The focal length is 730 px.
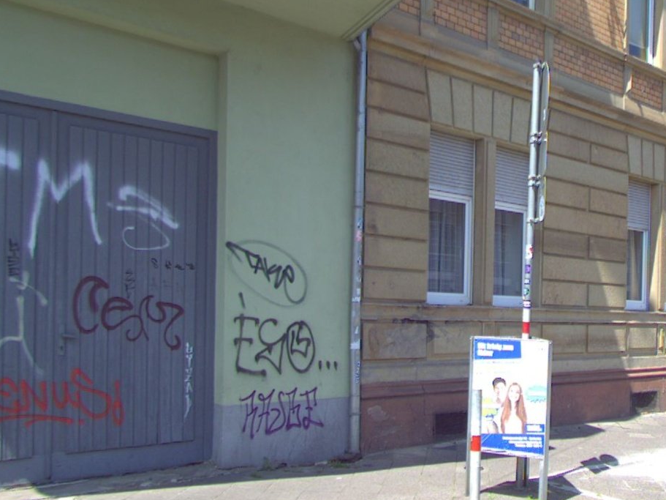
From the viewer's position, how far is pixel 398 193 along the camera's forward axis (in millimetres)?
7632

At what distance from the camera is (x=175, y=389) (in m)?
6.36

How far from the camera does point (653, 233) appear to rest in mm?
10661

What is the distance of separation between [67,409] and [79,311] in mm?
738

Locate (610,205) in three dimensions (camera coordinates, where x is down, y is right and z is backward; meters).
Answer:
(-0.61, 3.85, -9.78)

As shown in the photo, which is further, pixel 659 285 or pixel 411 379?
pixel 659 285

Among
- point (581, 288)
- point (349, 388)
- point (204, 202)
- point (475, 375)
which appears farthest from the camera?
point (581, 288)

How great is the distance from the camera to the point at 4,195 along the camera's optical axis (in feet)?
18.8

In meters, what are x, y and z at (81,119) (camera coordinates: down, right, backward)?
(-0.97, -1.95, -6.10)

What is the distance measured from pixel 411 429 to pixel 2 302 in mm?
3973

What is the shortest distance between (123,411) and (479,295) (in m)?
4.17

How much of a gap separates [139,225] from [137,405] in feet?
4.72

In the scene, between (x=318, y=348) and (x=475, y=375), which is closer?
(x=475, y=375)

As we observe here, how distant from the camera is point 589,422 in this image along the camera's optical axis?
9.05 meters

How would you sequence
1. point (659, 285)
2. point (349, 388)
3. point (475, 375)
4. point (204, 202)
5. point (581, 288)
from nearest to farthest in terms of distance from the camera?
point (475, 375)
point (204, 202)
point (349, 388)
point (581, 288)
point (659, 285)

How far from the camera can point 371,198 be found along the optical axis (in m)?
7.44

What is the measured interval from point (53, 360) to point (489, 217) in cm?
487

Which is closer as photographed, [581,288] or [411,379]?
[411,379]

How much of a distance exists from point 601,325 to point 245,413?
214 inches

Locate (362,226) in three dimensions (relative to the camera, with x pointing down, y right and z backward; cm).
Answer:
(-22, 32, -737)

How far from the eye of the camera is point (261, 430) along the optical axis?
21.5 feet

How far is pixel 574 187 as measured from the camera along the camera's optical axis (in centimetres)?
935

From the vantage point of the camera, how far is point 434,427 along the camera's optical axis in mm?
7668
